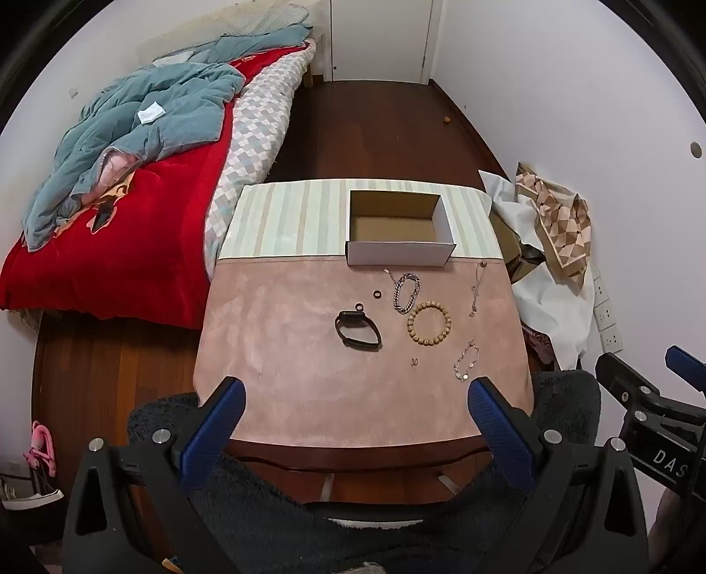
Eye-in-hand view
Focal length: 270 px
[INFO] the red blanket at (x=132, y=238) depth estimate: 44.7 centimeters
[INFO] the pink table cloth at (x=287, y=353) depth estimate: 40.9 centimeters
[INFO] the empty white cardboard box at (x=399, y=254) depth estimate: 44.7 centimeters
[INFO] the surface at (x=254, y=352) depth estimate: 40.8 centimeters
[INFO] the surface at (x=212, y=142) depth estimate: 57.8 centimeters
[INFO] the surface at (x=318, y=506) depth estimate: 34.0 centimeters
